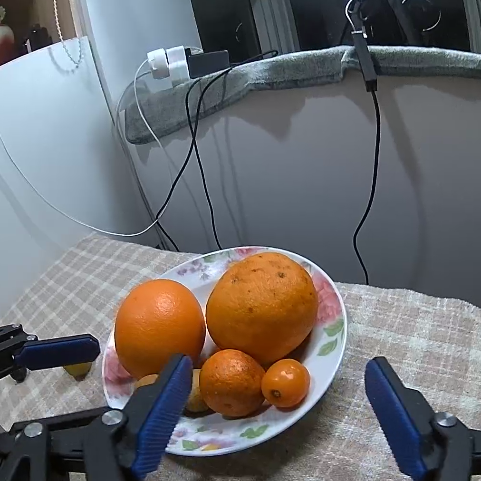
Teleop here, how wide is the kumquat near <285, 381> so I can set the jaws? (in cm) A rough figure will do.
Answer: 3 centimeters
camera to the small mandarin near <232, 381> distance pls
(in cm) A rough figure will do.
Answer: 14 centimeters
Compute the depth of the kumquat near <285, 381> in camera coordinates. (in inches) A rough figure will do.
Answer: 5 inches
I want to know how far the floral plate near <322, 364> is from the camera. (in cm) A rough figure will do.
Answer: 16 centimeters
